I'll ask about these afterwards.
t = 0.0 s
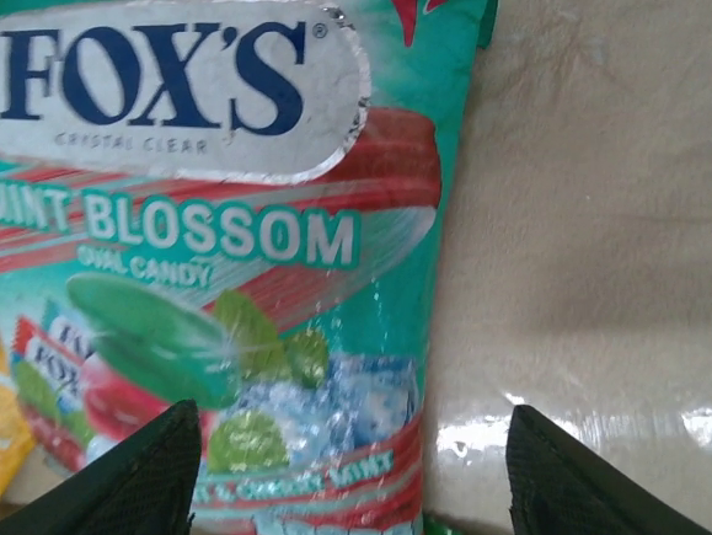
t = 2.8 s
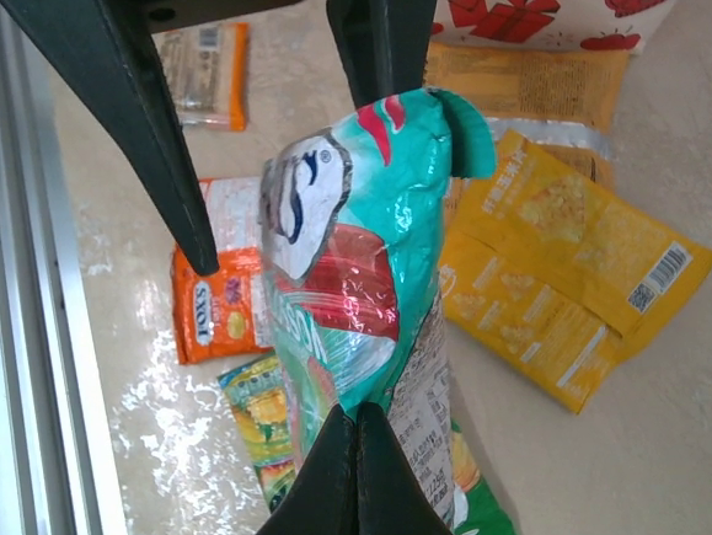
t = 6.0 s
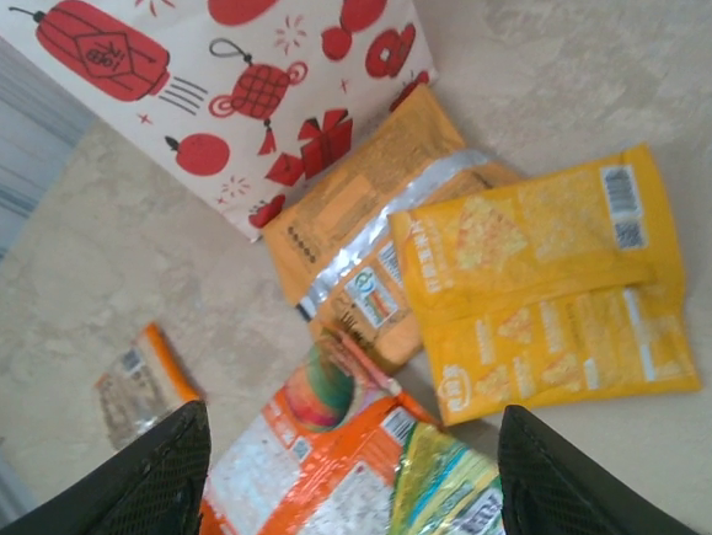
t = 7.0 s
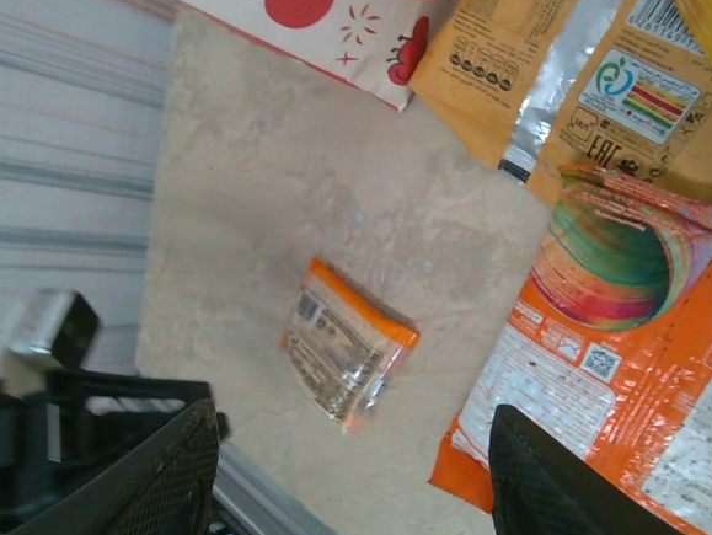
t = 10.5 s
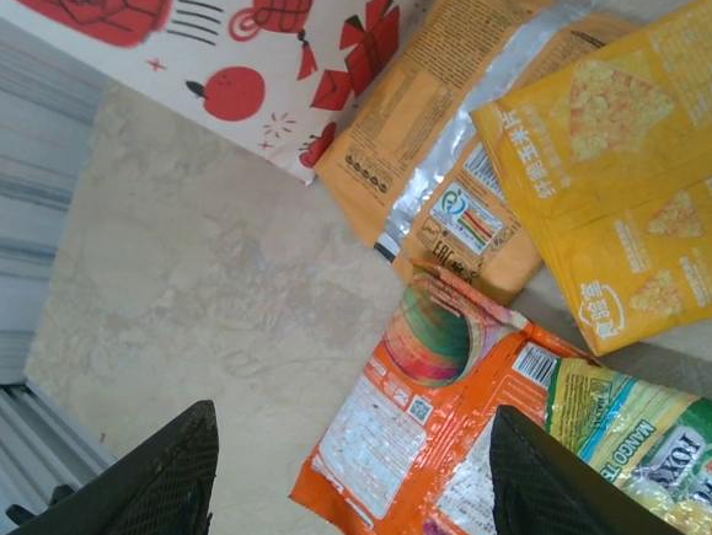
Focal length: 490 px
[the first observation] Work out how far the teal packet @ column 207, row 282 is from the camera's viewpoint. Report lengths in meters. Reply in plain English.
That's 0.101 metres.
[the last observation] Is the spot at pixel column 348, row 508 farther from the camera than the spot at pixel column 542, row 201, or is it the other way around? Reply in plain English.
The spot at pixel column 348, row 508 sits farther back.
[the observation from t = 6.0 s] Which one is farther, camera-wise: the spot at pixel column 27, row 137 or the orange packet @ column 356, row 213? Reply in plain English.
That's the spot at pixel column 27, row 137.
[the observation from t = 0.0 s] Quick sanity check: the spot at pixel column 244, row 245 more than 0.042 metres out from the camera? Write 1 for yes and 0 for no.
1
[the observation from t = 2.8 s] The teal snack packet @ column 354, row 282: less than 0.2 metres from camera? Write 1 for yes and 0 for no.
1
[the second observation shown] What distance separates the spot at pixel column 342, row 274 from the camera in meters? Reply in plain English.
It's 0.088 metres away.
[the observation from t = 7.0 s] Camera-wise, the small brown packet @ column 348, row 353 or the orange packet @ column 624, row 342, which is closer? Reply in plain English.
Should be the orange packet.
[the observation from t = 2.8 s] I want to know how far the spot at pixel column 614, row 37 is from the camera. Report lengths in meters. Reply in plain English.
0.359 metres or so.
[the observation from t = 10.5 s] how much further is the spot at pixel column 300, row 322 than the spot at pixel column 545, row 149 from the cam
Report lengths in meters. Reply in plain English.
by 0.110 metres
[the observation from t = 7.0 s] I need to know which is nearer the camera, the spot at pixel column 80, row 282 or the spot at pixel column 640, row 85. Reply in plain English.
The spot at pixel column 640, row 85, by the look of it.
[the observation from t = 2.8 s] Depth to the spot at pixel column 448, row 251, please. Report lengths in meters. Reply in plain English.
The spot at pixel column 448, row 251 sits about 0.325 metres away.
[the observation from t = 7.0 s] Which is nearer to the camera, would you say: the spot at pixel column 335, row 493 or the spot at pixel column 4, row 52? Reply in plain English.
Should be the spot at pixel column 335, row 493.
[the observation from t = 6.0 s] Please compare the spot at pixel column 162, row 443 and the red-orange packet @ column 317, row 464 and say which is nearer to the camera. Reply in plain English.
Should be the spot at pixel column 162, row 443.
